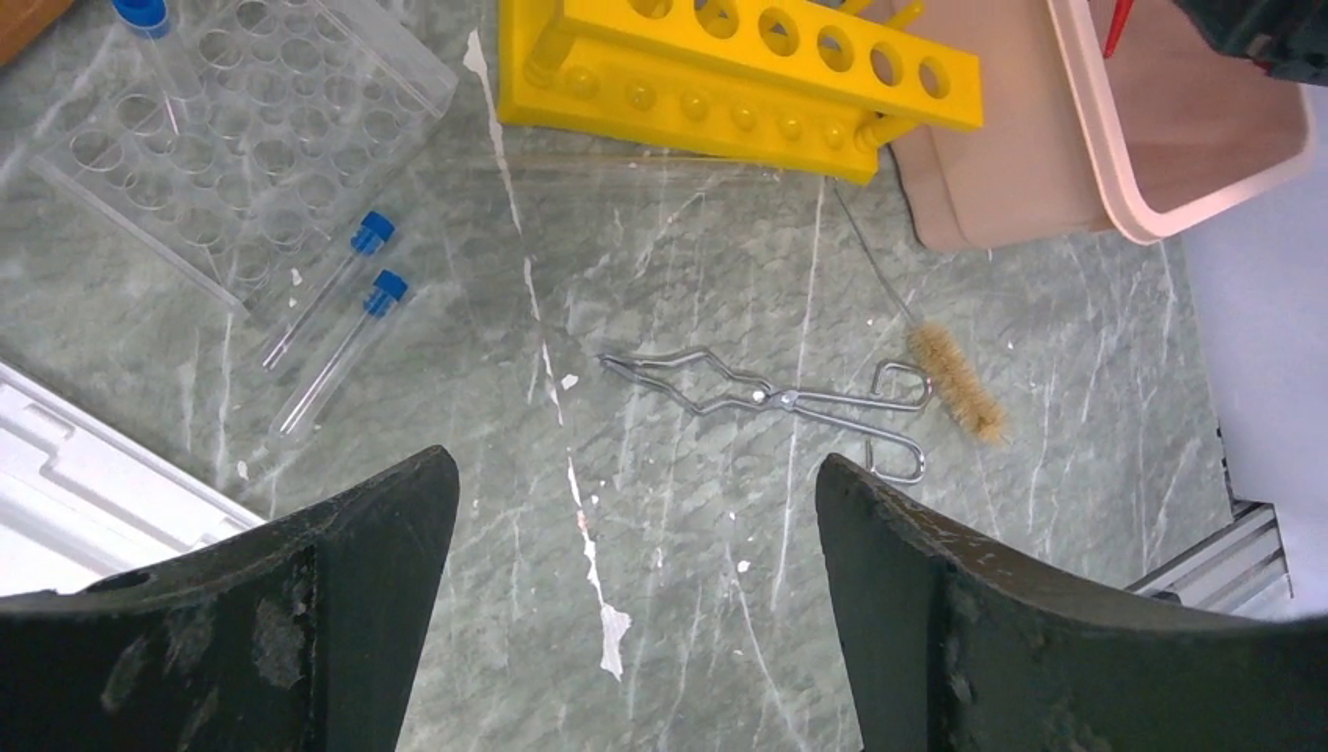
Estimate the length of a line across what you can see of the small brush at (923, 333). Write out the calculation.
Physical size ≈ 16.5 cm
Opposite edges: (855, 234), (998, 442)
Size in pixels = √((998 − 855)² + (442 − 234)²) = 252 px
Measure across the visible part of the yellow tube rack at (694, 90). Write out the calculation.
Physical size ≈ 24.4 cm
Opposite edges: (499, 82), (980, 95)
Size in pixels = √((980 − 499)² + (95 − 82)²) = 481 px
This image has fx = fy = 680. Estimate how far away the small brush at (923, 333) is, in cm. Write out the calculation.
Depth = focal length × physical size ÷ size in pixels = 680 × 16.5 ÷ 252 = 44.5 cm
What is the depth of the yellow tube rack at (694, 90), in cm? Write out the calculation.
Depth = focal length × physical size ÷ size in pixels = 680 × 24.4 ÷ 481 = 34.5 cm
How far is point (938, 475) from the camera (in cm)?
44.6
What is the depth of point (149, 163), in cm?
26.4
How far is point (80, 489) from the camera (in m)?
0.24
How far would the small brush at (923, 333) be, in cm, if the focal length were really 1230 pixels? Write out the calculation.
Depth = focal length × physical size ÷ size in pixels = 1230 × 16.5 ÷ 252 = 80.5 cm
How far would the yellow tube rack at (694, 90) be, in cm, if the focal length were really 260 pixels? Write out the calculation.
Depth = focal length × physical size ÷ size in pixels = 260 × 24.4 ÷ 481 = 13.2 cm
